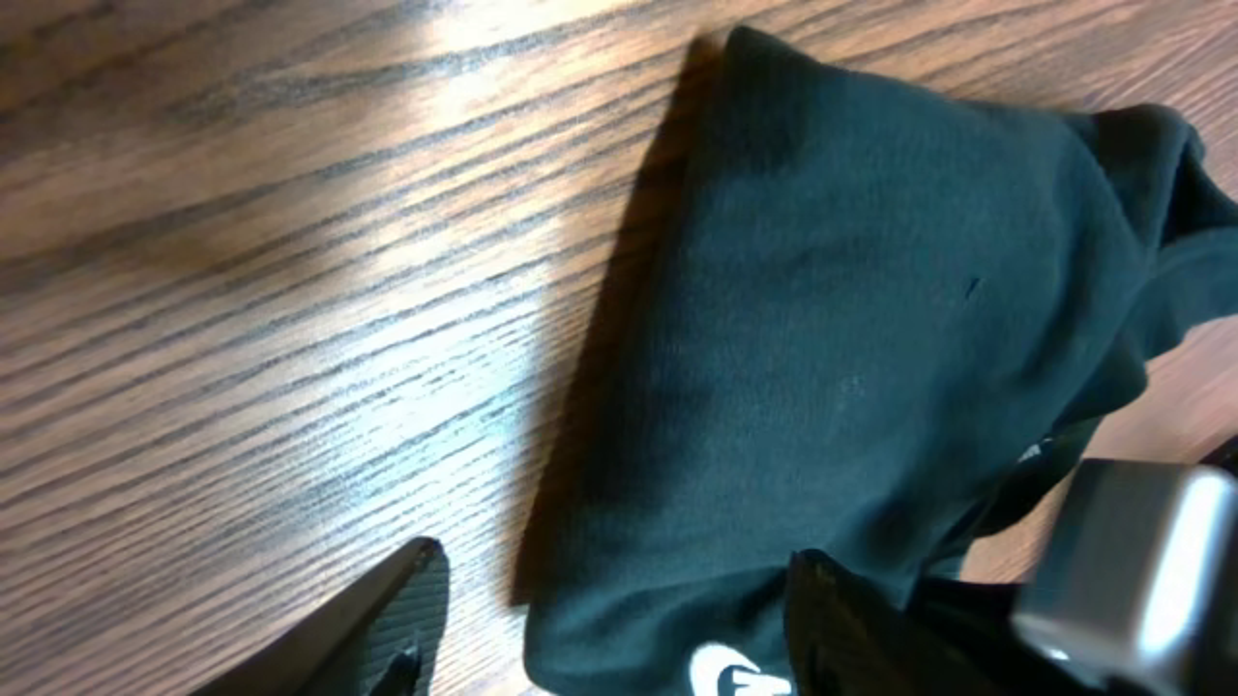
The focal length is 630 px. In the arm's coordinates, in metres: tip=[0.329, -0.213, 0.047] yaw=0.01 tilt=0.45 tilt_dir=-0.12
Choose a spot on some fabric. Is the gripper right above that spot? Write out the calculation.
Fabric: at (943, 258)
Spot straight below the gripper: (508, 388)
Gap right in the picture ≈ 0.098 m
Gap up in the picture ≈ 0.024 m
Picture right, in the arm's axes = (cos(yaw), sin(yaw)) = (cos(0.01), sin(0.01)) = (1.000, 0.010)
Picture up, in the arm's axes = (-sin(yaw), cos(yaw)) = (-0.010, 1.000)
Move = gap right × picture right + gap up × picture up = 0.098 × (1.000, 0.010) + 0.024 × (-0.010, 1.000) = (0.098, 0.025) m
Target = tip + move = (0.329, -0.213) + (0.098, 0.025) = (0.427, -0.188) m
Distance to move = √(0.098² + 0.025²) = 0.101 m
Lined up (within 0.02 m)? 0.101 ≥ 0.02, so no
